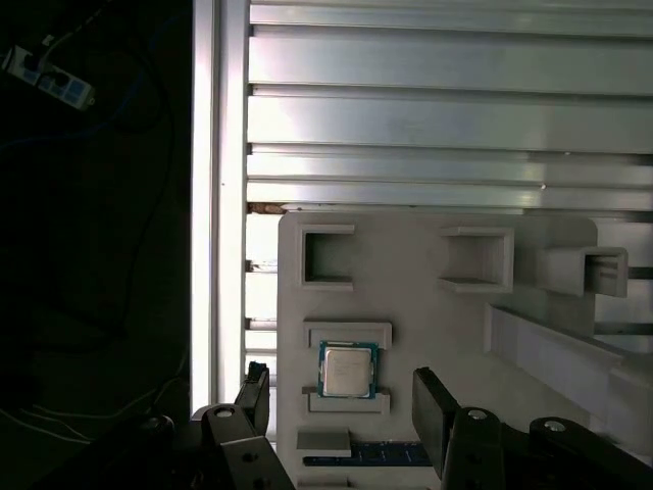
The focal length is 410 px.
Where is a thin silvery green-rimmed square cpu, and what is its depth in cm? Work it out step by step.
Pixel: (348, 362)
Edges: (319, 368), (376, 371)
Size in pixels = sqrt((376 - 319)^2 + (371 - 368)^2) = 57 px
Real size ≈ 3.7 cm
Depth = focal length * real size / size in pixels = 410 * 3.7 / 57 = 26.6 cm
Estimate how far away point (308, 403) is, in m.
0.264
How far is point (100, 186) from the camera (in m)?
1.084
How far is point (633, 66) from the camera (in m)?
0.274
